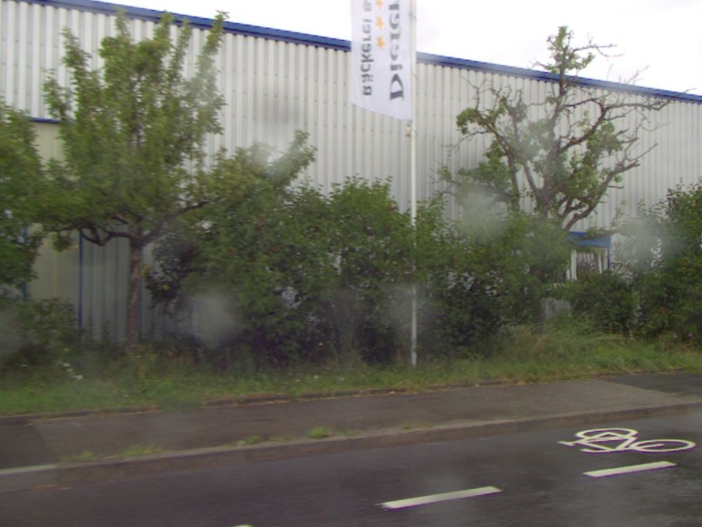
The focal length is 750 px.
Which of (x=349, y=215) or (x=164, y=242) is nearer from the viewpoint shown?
(x=349, y=215)

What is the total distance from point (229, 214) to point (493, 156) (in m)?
6.58

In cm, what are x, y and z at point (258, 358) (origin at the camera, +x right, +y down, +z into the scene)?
(-135, 132, 1077)

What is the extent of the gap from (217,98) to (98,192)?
2.15 m

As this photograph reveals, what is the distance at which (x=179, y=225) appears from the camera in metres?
9.59

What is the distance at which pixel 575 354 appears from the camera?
39.7ft

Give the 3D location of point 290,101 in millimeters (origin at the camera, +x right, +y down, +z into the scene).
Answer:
(-1156, -2929, 14251)

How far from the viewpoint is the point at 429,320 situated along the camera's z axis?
39.1ft

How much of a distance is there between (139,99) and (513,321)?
724 centimetres

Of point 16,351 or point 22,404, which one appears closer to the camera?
point 22,404

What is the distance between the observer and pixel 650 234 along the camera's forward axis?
47.4ft

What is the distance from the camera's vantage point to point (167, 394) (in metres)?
7.81

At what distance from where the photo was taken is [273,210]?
9510 mm

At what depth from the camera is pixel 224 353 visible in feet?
36.3

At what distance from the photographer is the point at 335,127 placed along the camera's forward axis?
1463 centimetres

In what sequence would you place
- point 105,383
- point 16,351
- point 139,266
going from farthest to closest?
point 139,266, point 16,351, point 105,383

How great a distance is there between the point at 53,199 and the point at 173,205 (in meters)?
1.39

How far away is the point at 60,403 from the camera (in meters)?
7.28

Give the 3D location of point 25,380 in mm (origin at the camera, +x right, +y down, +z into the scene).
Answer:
(-3727, 1288, 8347)

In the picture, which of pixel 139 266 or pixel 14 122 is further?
pixel 139 266

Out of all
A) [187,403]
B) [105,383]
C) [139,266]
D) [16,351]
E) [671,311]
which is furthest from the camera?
[671,311]

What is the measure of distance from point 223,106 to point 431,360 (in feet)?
19.5

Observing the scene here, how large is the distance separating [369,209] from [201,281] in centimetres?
254
